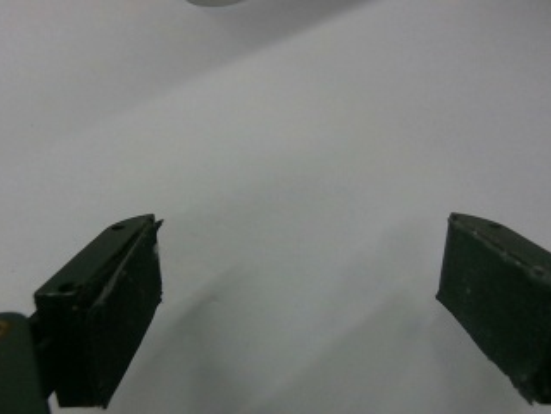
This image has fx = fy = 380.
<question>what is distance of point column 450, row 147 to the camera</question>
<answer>Approximately 0.151 m.</answer>
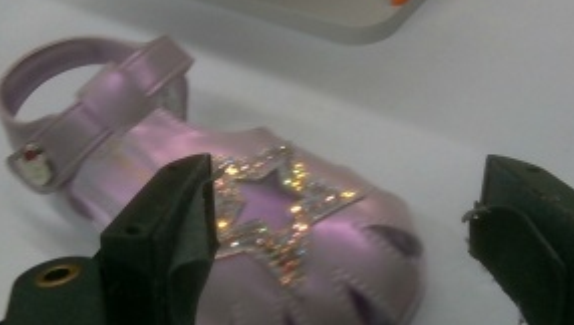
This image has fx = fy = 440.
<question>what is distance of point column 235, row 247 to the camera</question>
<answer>Approximately 0.111 m.</answer>
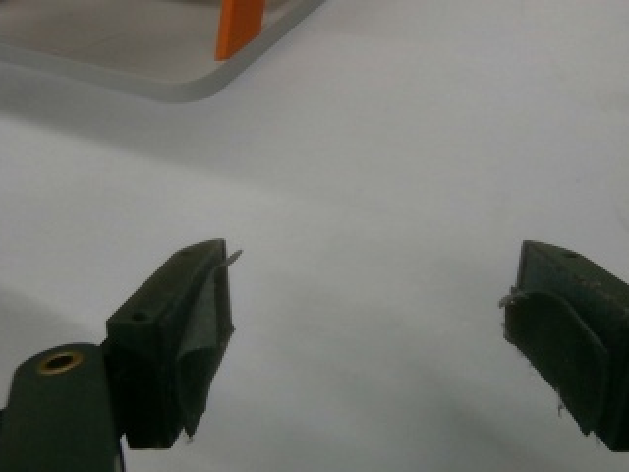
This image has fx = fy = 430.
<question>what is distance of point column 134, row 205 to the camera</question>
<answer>Approximately 0.191 m.</answer>
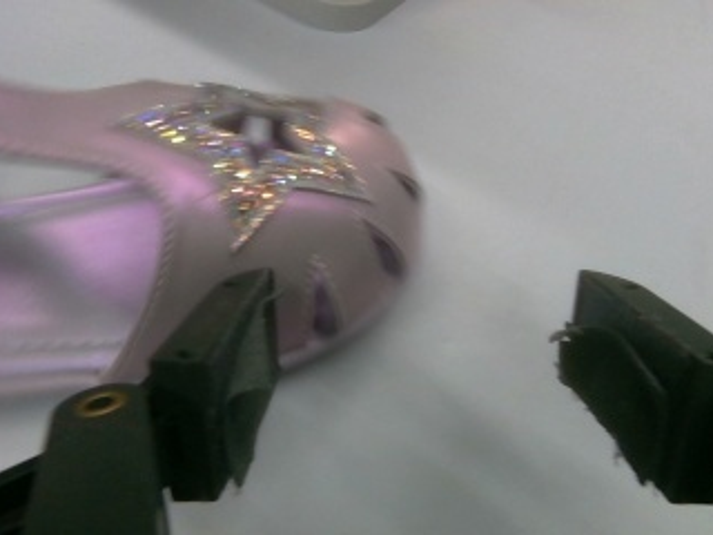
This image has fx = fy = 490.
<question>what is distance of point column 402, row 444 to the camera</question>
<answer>Approximately 0.122 m.</answer>
